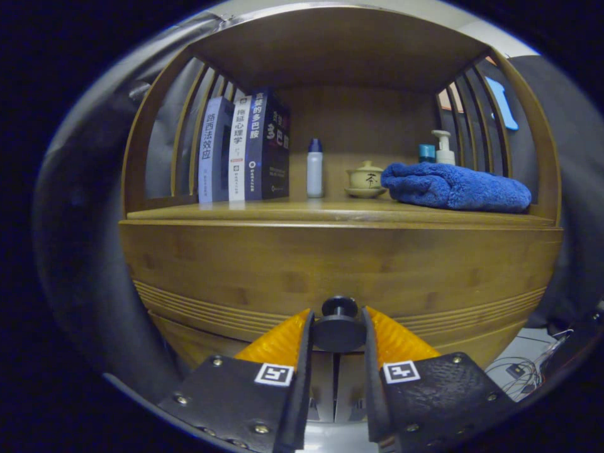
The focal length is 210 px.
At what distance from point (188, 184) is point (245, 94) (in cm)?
35.6

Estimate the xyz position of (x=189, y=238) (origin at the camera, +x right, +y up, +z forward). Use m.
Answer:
(-0.104, -0.011, 0.167)

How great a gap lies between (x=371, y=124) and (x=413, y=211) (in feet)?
1.397

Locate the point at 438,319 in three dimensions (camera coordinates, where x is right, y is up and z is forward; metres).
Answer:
(0.116, -0.095, 0.134)

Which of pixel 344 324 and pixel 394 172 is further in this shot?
pixel 394 172

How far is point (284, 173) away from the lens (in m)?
0.473

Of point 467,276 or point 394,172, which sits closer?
point 467,276

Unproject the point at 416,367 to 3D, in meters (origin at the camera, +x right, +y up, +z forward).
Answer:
(0.043, -0.066, 0.055)

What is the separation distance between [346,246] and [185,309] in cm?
19.1

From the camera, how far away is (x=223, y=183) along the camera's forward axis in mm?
373

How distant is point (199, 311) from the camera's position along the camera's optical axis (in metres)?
0.179

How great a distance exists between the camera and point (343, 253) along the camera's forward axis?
0.141 meters

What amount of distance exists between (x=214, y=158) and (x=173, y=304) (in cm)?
28.9

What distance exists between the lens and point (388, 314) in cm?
14.2

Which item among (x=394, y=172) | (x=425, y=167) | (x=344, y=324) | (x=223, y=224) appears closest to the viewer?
(x=344, y=324)

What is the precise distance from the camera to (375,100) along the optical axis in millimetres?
430

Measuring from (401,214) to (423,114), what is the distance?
19.60 inches

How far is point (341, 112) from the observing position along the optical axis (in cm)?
45.6

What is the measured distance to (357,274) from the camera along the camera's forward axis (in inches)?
5.57

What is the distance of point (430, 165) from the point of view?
7.40 inches

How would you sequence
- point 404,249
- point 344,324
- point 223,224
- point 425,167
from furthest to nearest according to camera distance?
point 425,167 > point 223,224 > point 404,249 > point 344,324

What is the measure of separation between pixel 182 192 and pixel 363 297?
34.2 cm

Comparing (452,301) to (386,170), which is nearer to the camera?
(452,301)
